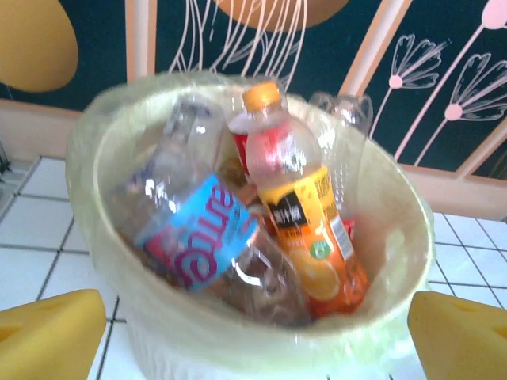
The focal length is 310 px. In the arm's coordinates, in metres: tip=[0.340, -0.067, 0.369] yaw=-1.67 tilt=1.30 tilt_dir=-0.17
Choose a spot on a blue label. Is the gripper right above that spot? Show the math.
Blue label: pixel (198, 241)
Where the gripper would land: (216, 376)
Error right in the picture ≈ -0.016 m
Error up in the picture ≈ 0.075 m
Picture right, in the arm's axes = (cos(yaw), sin(yaw)) = (cos(-1.67), sin(-1.67)) = (-0.099, -0.995)
Picture up, in the arm's axes = (-sin(yaw), cos(yaw)) = (0.995, -0.099)
Move = error right × picture right + error up × picture up = -0.016 × (-0.099, -0.995) + 0.075 × (0.995, -0.099) = (0.076, 0.008) m
Goal = tip + move = (0.340, -0.067) + (0.076, 0.008) = (0.416, -0.059) m
Distance to move = √(0.076² + 0.008²) = 0.076 m
Lined up (within 0.02 m)? 0.076 ≥ 0.02, so no
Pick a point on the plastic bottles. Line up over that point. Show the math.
Plastic bottles: pixel (237, 214)
Where the gripper would land: (216, 376)
Error right in the picture ≈ 0.005 m
Error up in the picture ≈ 0.098 m
Picture right, in the arm's axes = (cos(yaw), sin(yaw)) = (cos(-1.67), sin(-1.67)) = (-0.099, -0.995)
Picture up, in the arm's axes = (-sin(yaw), cos(yaw)) = (0.995, -0.099)
Move = error right × picture right + error up × picture up = 0.005 × (-0.099, -0.995) + 0.098 × (0.995, -0.099) = (0.097, -0.015) m
Goal = tip + move = (0.340, -0.067) + (0.097, -0.015) = (0.437, -0.082) m
Distance to move = √(0.097² + (-0.015)²) = 0.098 m
Already lined up (within 0.02 m)? 0.098 ≥ 0.02, so no
